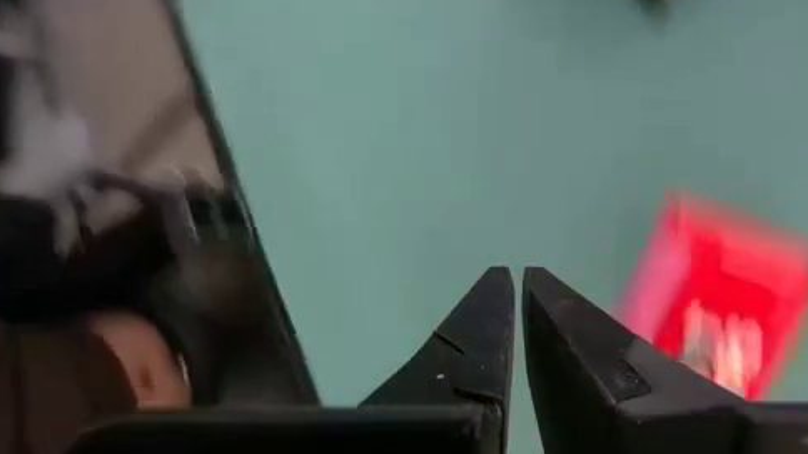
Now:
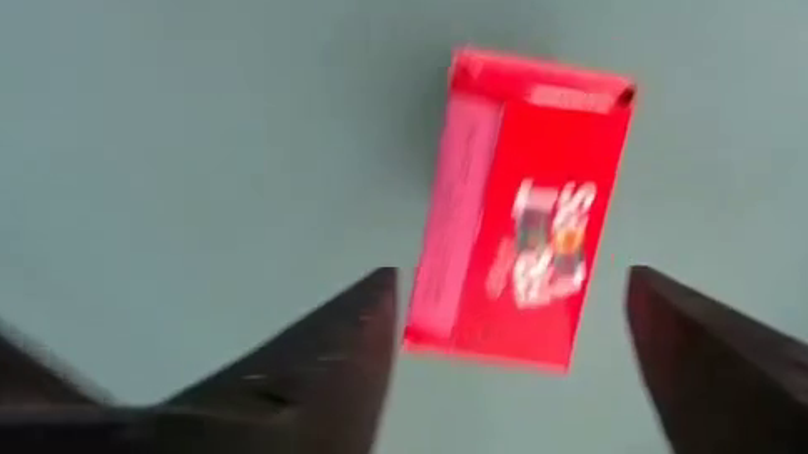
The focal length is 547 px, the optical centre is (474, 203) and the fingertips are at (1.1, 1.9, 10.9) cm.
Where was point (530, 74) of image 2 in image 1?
[726, 250]
